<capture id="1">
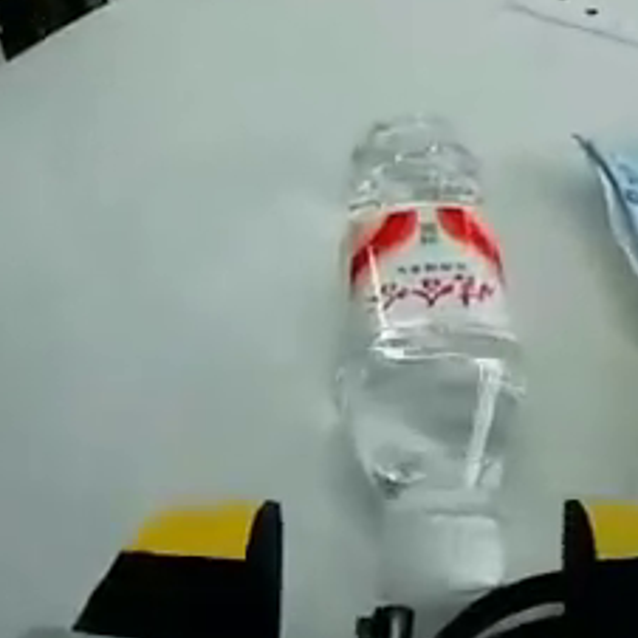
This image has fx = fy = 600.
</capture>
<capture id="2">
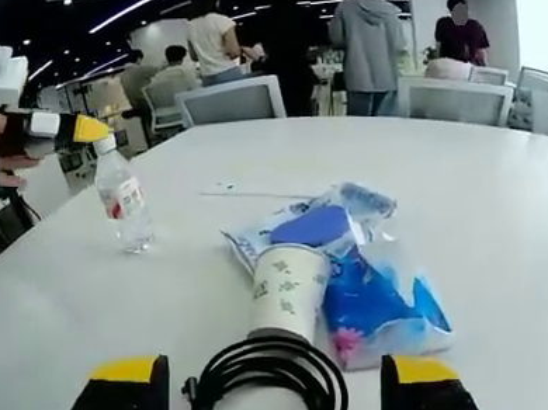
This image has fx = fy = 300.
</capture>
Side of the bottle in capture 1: right.
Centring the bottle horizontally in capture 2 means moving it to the right.
